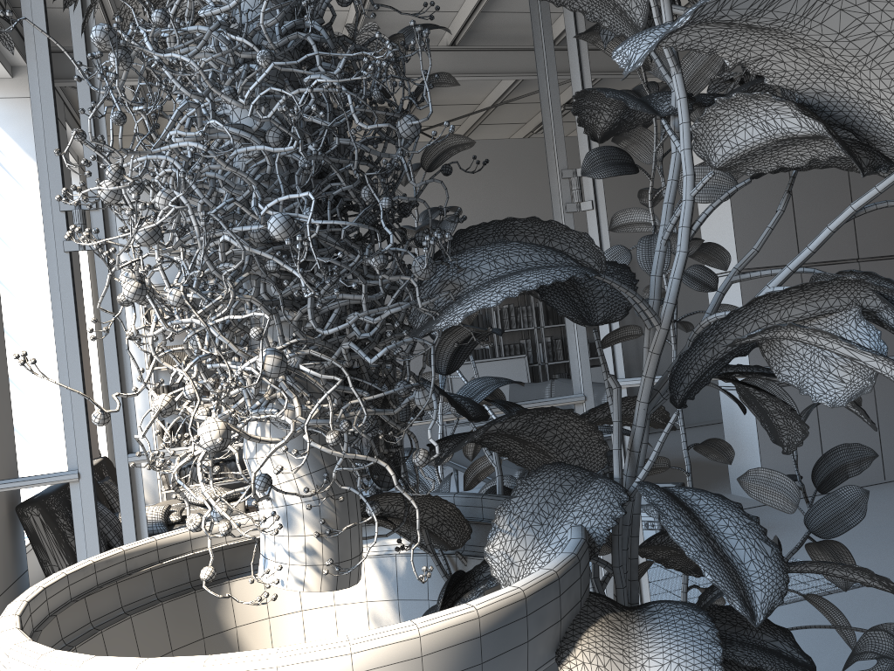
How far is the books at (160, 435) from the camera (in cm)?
798.4
